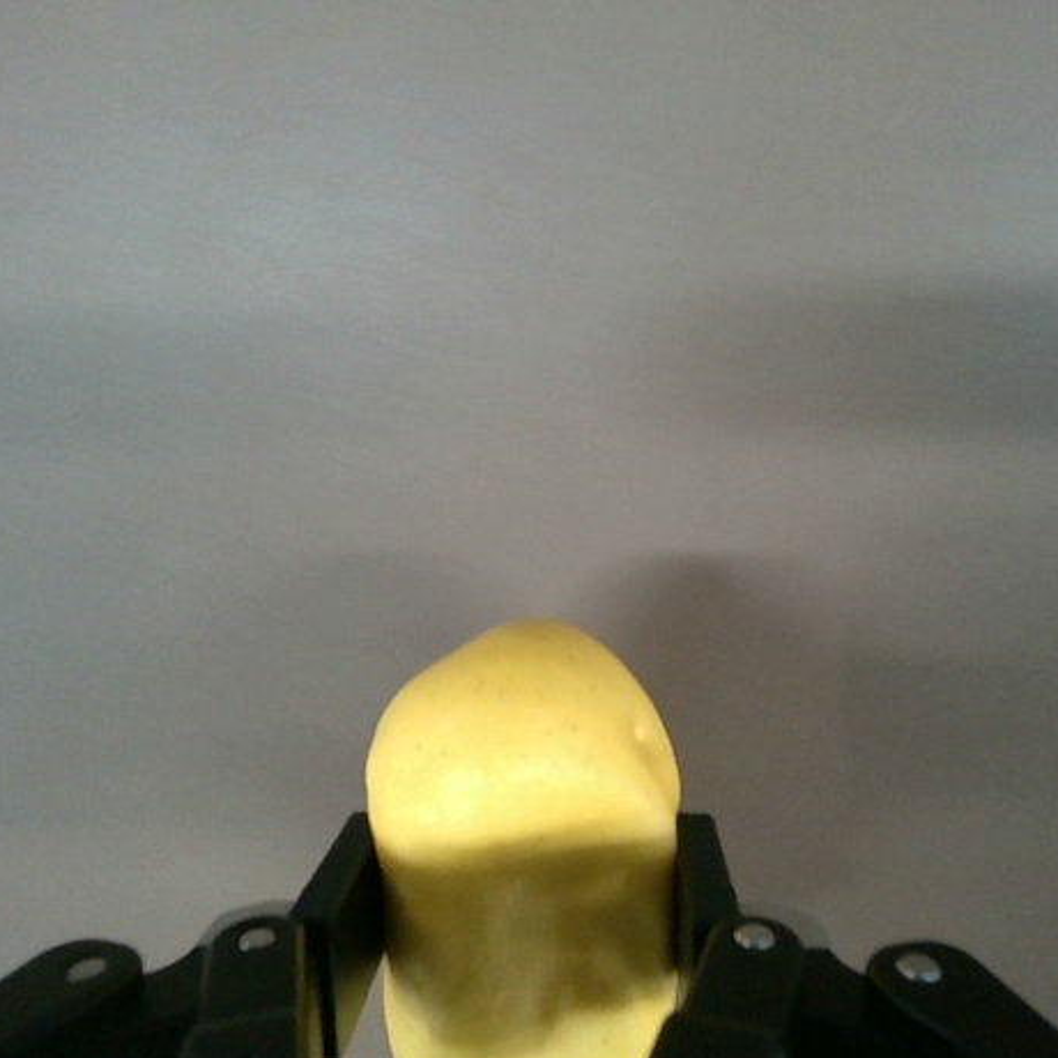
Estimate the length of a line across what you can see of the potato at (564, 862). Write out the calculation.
Actual size ~ 4.3 cm
Edge pixels: (380, 862), (672, 862)
Apparent size = 672 - 380 = 292 px
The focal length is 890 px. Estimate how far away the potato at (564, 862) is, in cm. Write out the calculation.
Depth = focal length * actual size / apparent size = 890 * 4.3 / 292 = 13.1 cm
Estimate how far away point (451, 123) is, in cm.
18.9
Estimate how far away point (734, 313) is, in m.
0.191
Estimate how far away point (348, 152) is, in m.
0.193
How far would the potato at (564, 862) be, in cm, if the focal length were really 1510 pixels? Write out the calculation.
Depth = focal length * actual size / apparent size = 1510 * 4.3 / 292 = 22.2 cm
